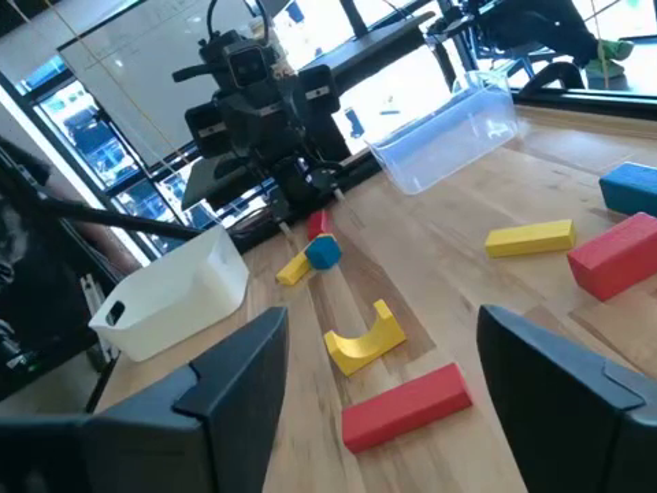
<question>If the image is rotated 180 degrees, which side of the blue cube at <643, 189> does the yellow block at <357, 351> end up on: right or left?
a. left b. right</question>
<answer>b</answer>
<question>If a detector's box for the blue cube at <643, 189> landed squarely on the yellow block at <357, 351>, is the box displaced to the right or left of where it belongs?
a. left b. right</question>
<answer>a</answer>
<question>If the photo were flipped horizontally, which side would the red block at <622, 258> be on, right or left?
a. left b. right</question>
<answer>a</answer>
